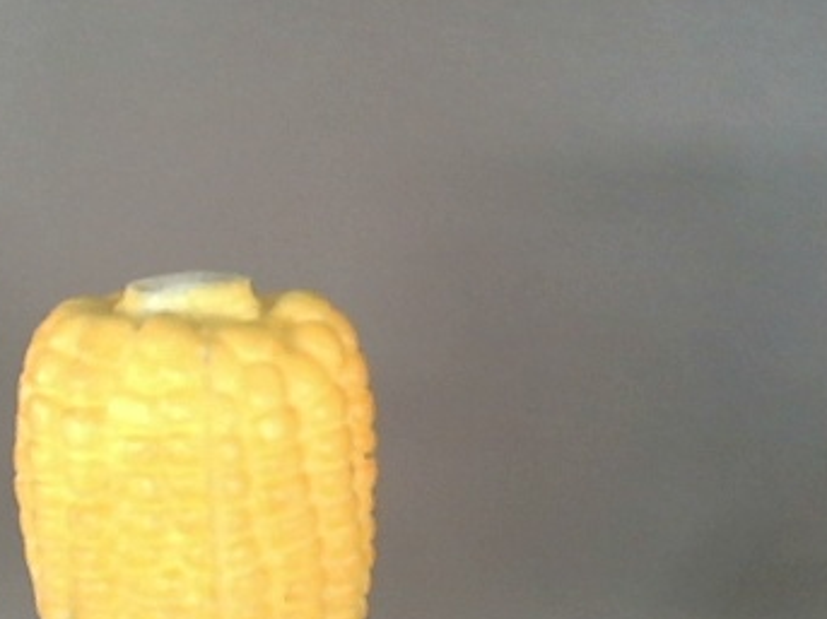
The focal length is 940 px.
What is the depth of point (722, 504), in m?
0.431
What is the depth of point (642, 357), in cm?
40.6
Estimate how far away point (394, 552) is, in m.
0.441
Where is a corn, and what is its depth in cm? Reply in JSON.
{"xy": [194, 413], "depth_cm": 11.0}
